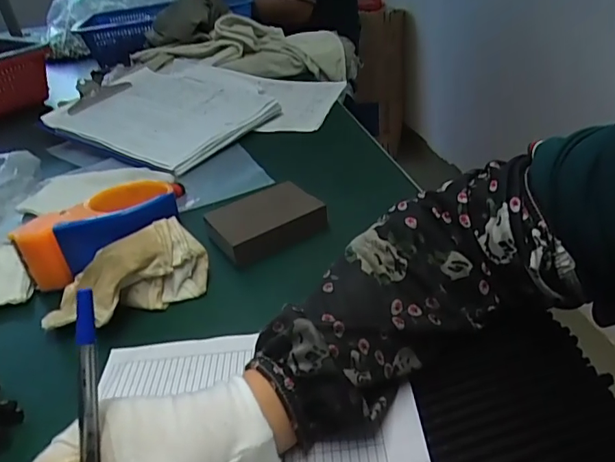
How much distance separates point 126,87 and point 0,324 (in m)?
0.521

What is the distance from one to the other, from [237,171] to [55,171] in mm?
303

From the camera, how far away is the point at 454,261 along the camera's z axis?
29.1cm

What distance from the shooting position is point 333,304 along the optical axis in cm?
27.7

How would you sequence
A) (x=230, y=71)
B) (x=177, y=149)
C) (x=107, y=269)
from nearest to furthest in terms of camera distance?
(x=107, y=269) < (x=177, y=149) < (x=230, y=71)

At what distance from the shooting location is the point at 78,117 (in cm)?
75.4

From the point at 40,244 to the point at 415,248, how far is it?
0.307 metres

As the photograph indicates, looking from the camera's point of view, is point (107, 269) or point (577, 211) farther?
point (107, 269)

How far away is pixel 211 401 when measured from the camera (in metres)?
0.235

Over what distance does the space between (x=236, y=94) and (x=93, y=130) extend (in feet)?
0.728

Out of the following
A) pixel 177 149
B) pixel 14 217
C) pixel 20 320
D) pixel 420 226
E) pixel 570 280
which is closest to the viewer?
pixel 570 280

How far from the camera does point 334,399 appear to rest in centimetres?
24.0

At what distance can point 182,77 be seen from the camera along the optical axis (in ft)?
2.729

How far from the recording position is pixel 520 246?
0.898ft

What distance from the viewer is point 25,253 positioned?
0.409 m

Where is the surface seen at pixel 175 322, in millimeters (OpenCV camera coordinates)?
(-108, 75, 400)

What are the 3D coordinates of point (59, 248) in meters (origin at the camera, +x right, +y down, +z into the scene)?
(-0.206, 0.014, 0.406)

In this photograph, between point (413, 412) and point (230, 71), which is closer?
point (413, 412)

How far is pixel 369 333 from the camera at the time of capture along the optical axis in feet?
0.884

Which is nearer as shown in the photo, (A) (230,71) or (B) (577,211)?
(B) (577,211)

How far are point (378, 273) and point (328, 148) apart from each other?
478 millimetres

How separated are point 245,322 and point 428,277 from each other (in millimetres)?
188

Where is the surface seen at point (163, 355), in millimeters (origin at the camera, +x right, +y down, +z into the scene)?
(-103, 90, 350)
